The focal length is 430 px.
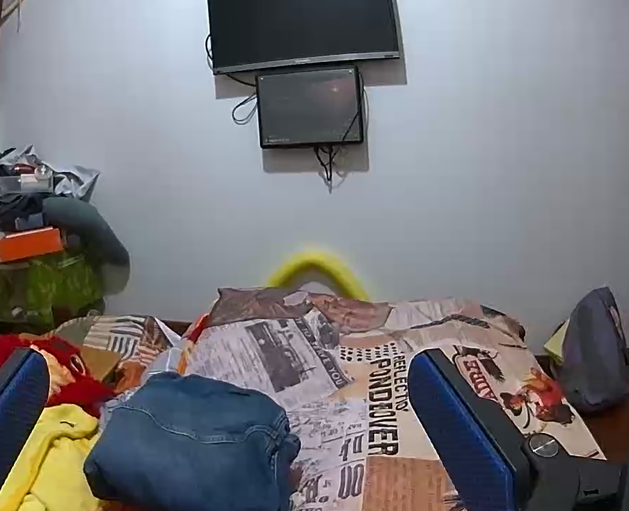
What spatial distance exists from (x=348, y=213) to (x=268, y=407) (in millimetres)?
1182

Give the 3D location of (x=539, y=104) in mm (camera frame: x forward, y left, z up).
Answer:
(1452, -916, 563)

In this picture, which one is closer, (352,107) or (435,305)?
(435,305)

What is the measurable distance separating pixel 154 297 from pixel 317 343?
1.252 m

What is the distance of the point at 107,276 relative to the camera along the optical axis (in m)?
1.885

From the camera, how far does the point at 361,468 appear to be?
500mm

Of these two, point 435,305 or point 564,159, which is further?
point 564,159

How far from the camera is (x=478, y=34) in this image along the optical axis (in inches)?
55.96

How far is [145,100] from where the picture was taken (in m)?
1.654

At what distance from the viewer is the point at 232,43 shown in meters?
1.476

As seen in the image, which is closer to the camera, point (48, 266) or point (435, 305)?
point (435, 305)

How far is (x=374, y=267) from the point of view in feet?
5.575

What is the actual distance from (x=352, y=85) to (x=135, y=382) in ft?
3.993

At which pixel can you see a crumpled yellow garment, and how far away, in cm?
(35, 498), 40.3 cm

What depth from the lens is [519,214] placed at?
1564 millimetres

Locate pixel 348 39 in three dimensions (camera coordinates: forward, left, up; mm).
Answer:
(1428, -153, 781)

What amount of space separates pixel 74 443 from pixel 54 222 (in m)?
1.234

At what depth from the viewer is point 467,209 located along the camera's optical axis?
1589 millimetres

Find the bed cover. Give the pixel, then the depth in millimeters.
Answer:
[391, 483], 469 millimeters

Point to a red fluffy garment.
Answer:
[56, 364]

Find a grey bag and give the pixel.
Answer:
(598, 351)
